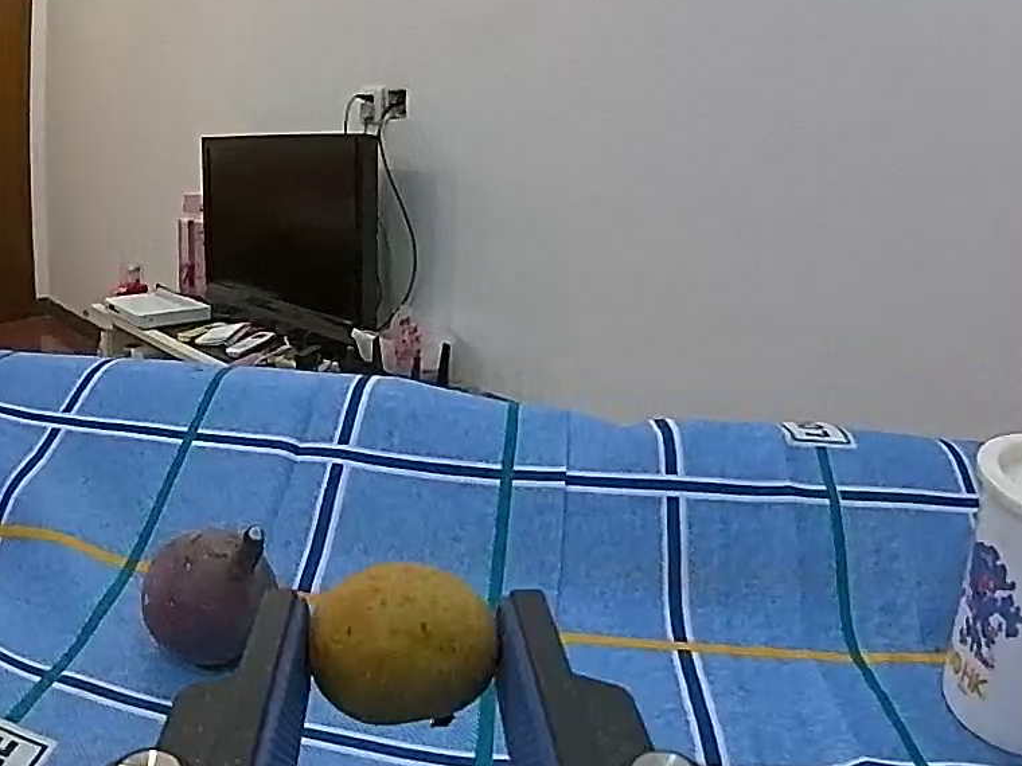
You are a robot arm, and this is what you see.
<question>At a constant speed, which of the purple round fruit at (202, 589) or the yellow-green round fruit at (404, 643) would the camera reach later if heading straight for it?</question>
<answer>The purple round fruit</answer>
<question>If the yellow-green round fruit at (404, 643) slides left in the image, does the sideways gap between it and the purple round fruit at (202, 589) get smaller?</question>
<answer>Yes</answer>
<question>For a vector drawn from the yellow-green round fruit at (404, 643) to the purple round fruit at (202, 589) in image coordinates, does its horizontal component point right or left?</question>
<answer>Left</answer>
